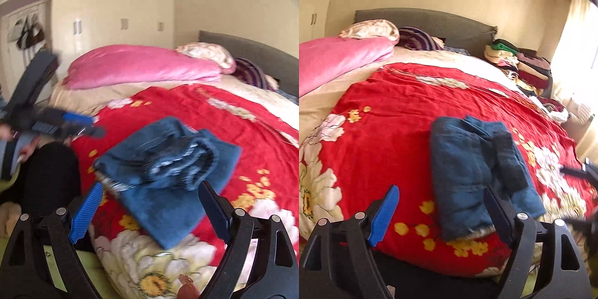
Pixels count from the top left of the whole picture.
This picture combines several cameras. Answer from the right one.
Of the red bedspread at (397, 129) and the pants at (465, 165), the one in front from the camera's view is the pants.
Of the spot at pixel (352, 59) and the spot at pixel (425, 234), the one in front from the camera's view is the spot at pixel (425, 234).
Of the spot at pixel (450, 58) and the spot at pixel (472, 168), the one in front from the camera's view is the spot at pixel (472, 168).
